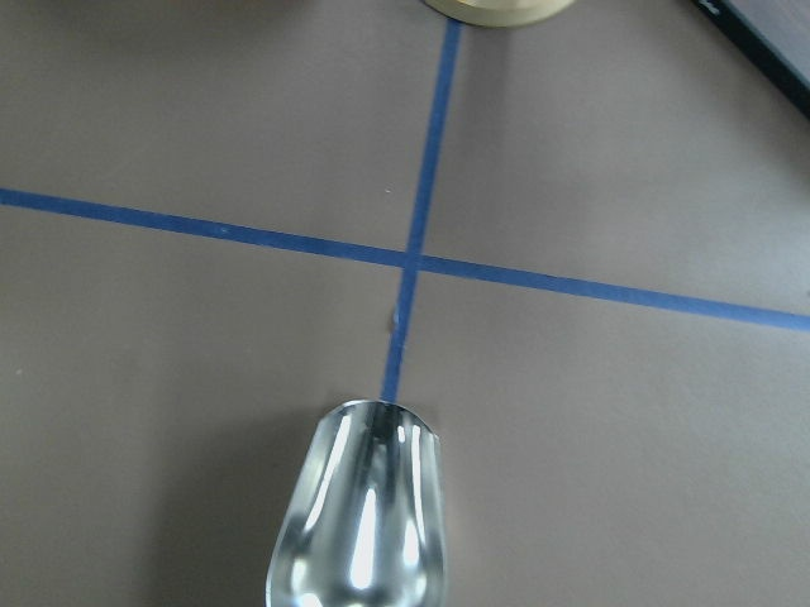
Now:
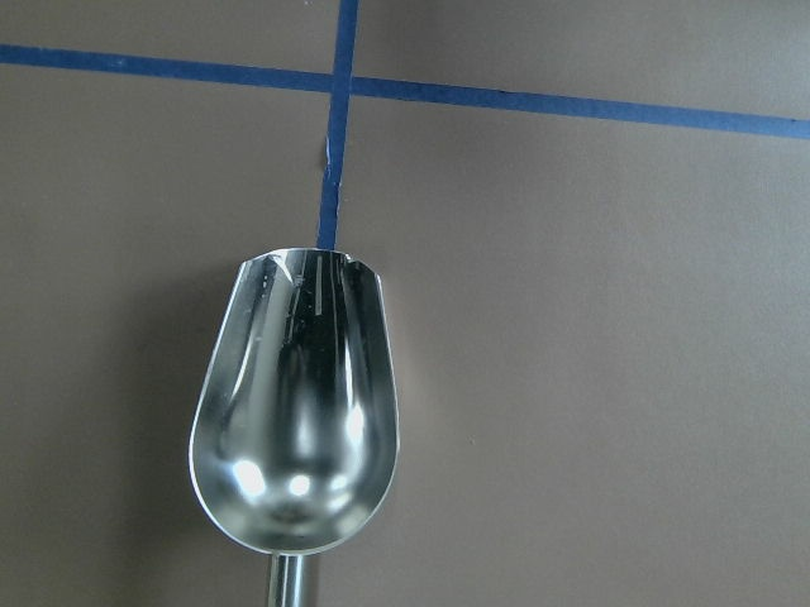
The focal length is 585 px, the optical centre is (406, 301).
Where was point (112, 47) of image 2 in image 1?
[218, 216]
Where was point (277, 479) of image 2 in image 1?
[337, 605]
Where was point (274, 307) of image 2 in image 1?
[344, 453]
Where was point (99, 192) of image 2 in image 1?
[198, 339]
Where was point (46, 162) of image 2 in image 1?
[154, 310]
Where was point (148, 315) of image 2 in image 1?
[232, 448]
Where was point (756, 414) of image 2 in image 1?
[748, 564]
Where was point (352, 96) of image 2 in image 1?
[420, 271]
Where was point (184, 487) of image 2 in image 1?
[252, 600]
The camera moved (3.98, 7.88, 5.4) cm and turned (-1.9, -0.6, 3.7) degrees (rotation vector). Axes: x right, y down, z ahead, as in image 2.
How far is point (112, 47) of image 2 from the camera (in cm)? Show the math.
Same point in image 1: (218, 216)
Lens distortion: small
With the camera's turn undone = (218, 216) rotated by (1.9, 0.6, -3.7) degrees = (218, 209)
Disparity in y = 209 - 47 = 162 px
Pixels from centre = 209 - 301 = -92 px
Depth = (focal length * move down - pixels from centre * move ahead) / disparity = (585 * 7.88 - (-92) * 5.4) / 162 = (4609.8 - (-496.8)) / 162 = 5106.6 / 162 = 31.5 cm
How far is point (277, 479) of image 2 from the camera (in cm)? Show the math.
Same point in image 1: (337, 605)
Lens distortion: small
With the camera's turn undone = (337, 605) rotated by (1.9, 0.6, -3.7) degrees = (363, 584)
Disparity in y = 584 - 479 = 105 px
Pixels from centre = 584 - 301 = 283 px
Depth = (focal length * move down - pixels from centre * move ahead) / disparity = (585 * 7.88 - 283 * 5.4) / 105 = (4609.8 - 1528.2) / 105 = 3081.6 / 105 = 29.3 cm
